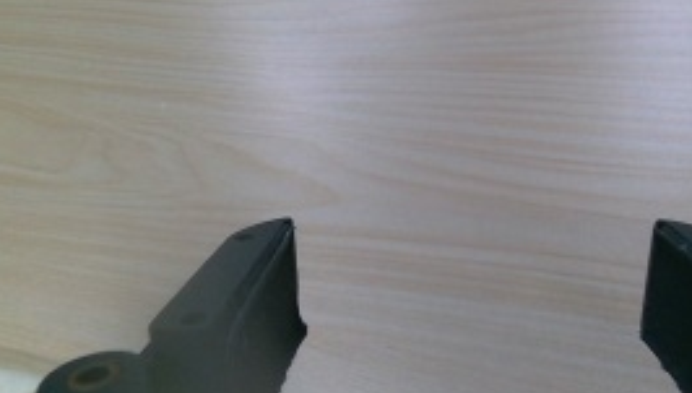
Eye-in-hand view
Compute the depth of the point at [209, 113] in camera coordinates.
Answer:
roughly 26.3 cm
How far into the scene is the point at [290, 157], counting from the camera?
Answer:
roughly 22.9 cm
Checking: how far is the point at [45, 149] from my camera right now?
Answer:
roughly 27.0 cm
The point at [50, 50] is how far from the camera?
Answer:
roughly 33.7 cm
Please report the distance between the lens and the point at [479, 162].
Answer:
roughly 20.4 cm
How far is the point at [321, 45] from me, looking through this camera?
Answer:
roughly 28.3 cm
